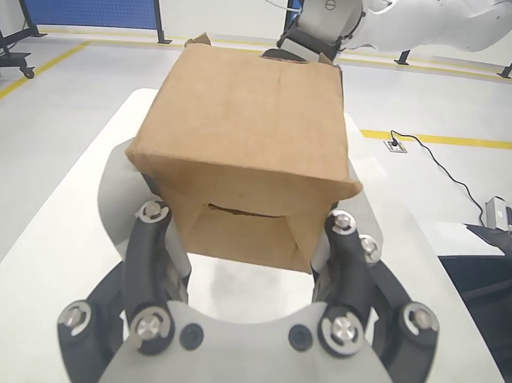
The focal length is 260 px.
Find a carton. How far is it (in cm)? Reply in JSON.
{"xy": [248, 123], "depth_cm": 9.5}
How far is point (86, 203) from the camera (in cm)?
38.0
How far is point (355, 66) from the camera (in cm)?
285.2
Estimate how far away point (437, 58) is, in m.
3.29
